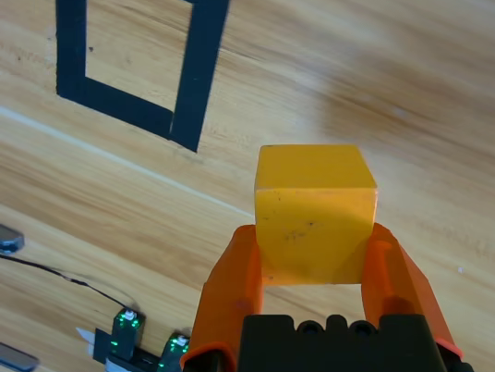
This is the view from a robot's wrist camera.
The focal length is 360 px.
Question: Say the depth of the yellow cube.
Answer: About 118 mm.

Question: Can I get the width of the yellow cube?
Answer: About 40 mm.

